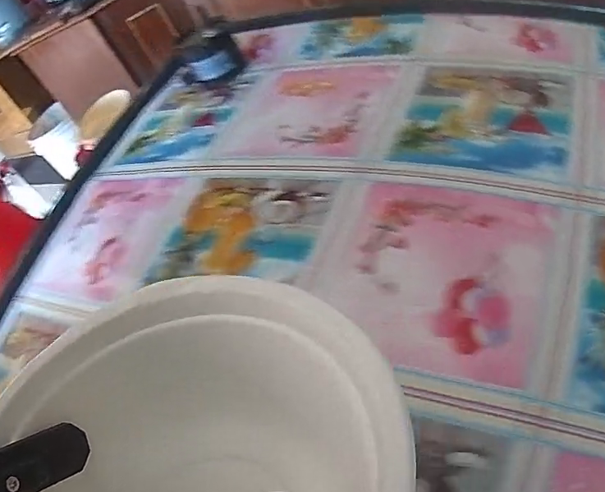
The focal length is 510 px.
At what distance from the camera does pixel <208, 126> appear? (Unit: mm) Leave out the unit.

459

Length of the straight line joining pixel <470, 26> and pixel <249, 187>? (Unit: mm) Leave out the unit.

260

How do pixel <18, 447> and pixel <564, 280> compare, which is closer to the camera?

pixel <18, 447>

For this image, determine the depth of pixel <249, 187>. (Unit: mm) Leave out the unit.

376

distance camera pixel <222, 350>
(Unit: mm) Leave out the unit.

156

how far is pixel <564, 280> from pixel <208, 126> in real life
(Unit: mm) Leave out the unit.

336

